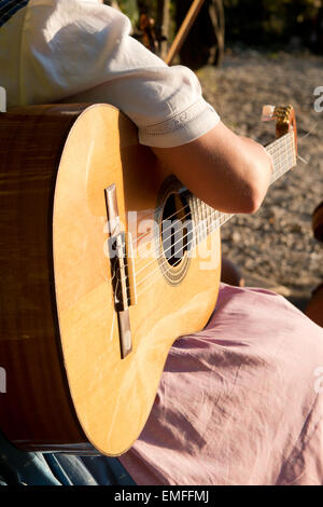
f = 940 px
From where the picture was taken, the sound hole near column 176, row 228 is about 113.2 centimeters away.
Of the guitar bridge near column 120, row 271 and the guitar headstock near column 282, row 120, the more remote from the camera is the guitar headstock.
